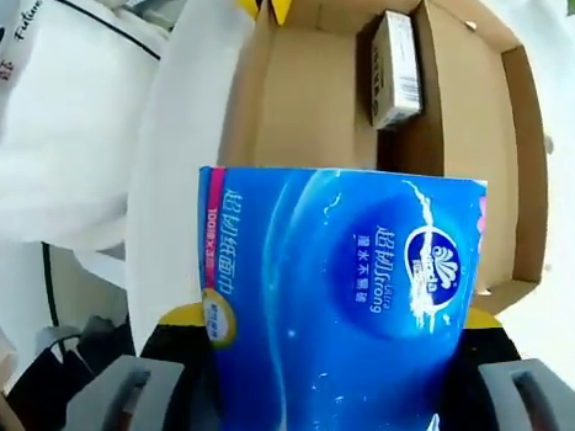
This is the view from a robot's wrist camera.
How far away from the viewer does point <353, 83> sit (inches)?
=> About 10.0 inches.
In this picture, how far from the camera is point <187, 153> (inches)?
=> About 10.1 inches.
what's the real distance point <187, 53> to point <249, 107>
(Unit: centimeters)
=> About 14.6 centimeters.
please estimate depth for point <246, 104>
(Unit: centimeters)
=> About 19.6 centimeters.
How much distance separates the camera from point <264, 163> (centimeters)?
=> About 25.2 centimeters.
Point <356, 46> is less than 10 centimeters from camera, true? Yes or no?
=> No.
